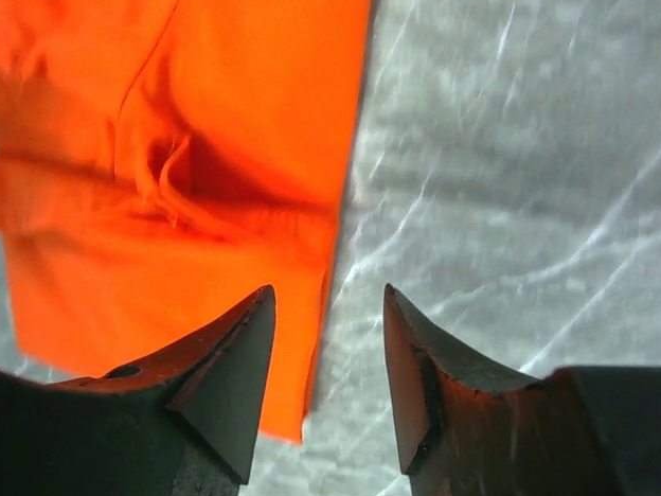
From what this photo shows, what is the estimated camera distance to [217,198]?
201 mm

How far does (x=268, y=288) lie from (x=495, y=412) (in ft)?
0.364

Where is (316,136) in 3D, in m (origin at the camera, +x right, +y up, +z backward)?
(-0.006, 0.049, -0.183)

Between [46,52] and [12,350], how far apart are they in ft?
0.791

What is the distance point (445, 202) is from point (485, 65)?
6.0cm

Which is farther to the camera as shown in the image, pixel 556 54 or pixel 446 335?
pixel 556 54

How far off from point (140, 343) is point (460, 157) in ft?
0.656

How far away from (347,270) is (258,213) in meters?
0.057

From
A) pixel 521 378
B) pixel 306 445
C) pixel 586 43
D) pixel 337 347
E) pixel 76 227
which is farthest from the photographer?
pixel 306 445

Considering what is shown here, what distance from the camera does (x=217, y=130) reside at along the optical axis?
0.188m

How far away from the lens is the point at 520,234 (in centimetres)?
18.9

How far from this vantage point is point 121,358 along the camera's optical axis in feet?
0.824

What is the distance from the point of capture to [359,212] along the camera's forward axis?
0.666 feet

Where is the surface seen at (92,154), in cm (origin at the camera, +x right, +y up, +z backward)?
(-11.9, 4.7, -21.0)

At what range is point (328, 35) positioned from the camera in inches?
6.45

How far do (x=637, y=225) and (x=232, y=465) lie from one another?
184 mm

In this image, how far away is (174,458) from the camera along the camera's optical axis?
2.55 inches

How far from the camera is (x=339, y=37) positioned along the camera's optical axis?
6.44 inches

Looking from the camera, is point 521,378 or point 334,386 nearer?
point 521,378

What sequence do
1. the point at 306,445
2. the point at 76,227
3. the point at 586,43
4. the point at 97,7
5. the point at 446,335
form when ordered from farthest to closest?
the point at 306,445
the point at 76,227
the point at 97,7
the point at 586,43
the point at 446,335

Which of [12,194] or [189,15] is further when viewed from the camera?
[12,194]

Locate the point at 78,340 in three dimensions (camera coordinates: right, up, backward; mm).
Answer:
(-155, -57, -260)

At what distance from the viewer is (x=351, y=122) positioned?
0.589ft
